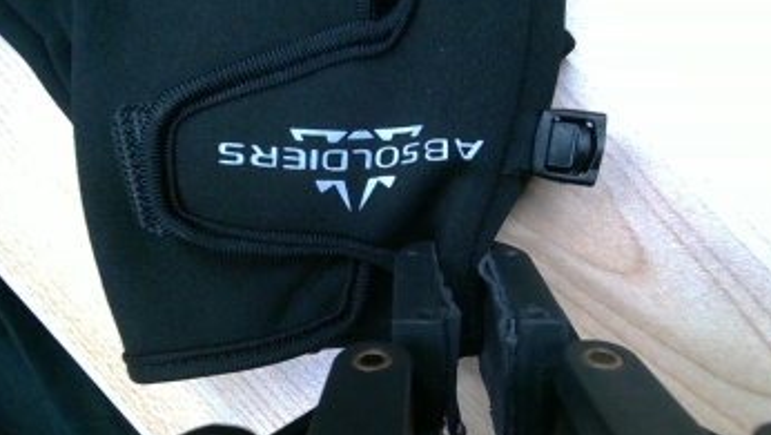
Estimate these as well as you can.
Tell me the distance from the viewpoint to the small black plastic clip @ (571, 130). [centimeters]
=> 7.8 cm
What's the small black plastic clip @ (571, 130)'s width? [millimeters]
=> 11 mm
